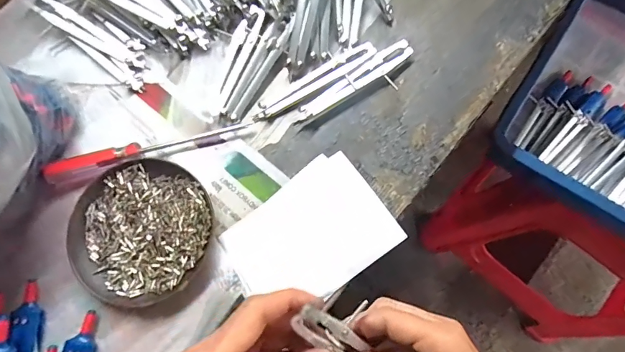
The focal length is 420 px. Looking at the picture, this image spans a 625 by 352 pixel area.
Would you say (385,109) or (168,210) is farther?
(385,109)

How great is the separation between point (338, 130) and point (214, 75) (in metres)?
0.13

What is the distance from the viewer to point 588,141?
51.0cm

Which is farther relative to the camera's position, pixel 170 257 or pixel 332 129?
pixel 332 129

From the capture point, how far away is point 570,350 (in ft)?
2.90

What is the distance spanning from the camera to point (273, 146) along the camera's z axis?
14.74 inches

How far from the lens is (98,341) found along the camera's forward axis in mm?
330

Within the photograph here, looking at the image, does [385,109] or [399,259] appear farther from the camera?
[399,259]

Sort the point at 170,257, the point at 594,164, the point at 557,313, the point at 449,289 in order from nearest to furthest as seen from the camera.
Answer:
1. the point at 170,257
2. the point at 594,164
3. the point at 557,313
4. the point at 449,289

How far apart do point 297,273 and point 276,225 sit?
0.04 m

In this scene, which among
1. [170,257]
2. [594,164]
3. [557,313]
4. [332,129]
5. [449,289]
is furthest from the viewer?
[449,289]

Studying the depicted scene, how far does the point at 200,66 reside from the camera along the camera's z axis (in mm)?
389

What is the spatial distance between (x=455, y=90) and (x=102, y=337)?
363mm

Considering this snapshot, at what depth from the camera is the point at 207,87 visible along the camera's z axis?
0.38 meters

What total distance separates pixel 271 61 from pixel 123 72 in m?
0.14

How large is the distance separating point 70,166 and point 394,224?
0.920 feet

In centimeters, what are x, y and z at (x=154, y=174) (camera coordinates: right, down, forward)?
(-13.5, -0.1, 35.4)

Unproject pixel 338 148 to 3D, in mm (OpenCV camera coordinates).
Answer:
(23, -25, 370)

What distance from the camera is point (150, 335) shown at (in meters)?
0.33

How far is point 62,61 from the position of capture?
0.39m

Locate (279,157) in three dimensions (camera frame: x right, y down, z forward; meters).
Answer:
(-0.029, -0.016, 0.371)

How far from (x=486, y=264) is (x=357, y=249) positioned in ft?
1.77

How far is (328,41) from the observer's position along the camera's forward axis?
1.262 feet
